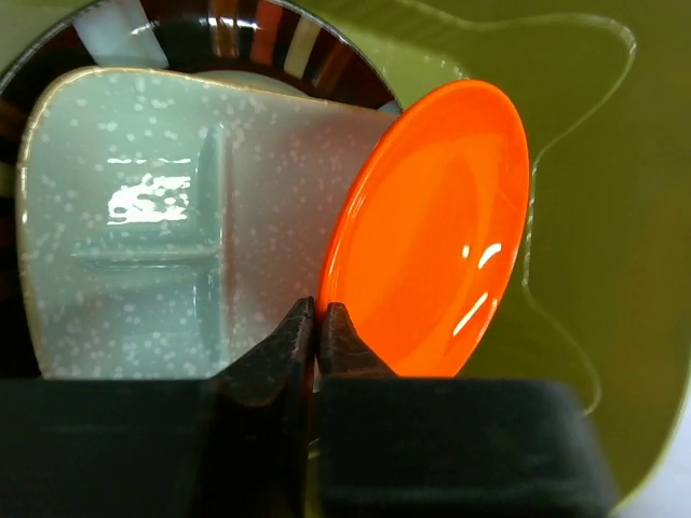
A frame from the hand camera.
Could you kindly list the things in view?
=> There is an orange dish, a pale speckled divided plate, a dark striped dish, a green container and a black gripper.
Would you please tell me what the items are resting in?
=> A green container.
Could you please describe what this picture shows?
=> A dark gripper is holding the edge of a shiny orange dish above a speckled, divided plate and a dark striped dish in a green container.
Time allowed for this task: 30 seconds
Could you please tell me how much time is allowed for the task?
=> The time allowed for the task is 30 seconds.
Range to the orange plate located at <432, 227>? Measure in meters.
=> 0.195 meters
